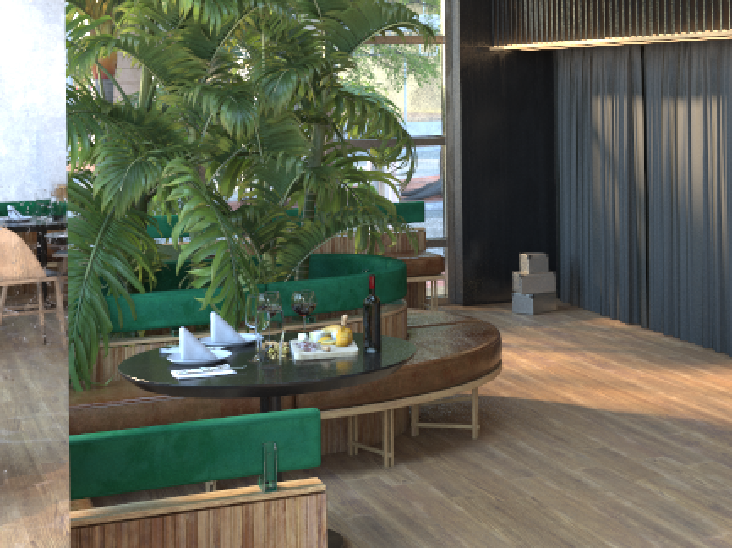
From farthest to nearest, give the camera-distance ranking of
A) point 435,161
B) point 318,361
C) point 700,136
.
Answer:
point 435,161 > point 700,136 > point 318,361

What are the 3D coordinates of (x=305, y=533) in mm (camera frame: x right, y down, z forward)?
(-155, 731, 4576)

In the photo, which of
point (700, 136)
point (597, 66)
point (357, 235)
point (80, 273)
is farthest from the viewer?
point (597, 66)

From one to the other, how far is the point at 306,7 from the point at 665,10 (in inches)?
90.5

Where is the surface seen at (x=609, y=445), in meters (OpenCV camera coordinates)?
(1.18, 0.84, 7.43)

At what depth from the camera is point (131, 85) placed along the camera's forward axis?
37.6 feet

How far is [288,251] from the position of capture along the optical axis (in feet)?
26.5

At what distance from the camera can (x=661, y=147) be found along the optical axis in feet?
33.5

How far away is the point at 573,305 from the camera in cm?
1187

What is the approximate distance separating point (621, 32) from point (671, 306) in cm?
196

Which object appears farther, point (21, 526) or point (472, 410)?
point (472, 410)

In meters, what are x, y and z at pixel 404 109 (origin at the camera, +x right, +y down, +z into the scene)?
(0.29, -1.30, 12.05)

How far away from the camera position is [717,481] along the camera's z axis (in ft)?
21.9

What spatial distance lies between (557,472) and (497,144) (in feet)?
17.8

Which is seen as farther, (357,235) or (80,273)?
(357,235)

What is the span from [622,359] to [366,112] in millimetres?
2421

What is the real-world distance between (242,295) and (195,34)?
4.73 feet

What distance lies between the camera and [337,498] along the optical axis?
22.5ft

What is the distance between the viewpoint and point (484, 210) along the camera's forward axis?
1210 centimetres

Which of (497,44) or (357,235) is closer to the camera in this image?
(357,235)

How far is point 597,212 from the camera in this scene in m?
11.3

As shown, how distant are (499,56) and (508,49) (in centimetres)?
15

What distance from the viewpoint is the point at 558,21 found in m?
10.7
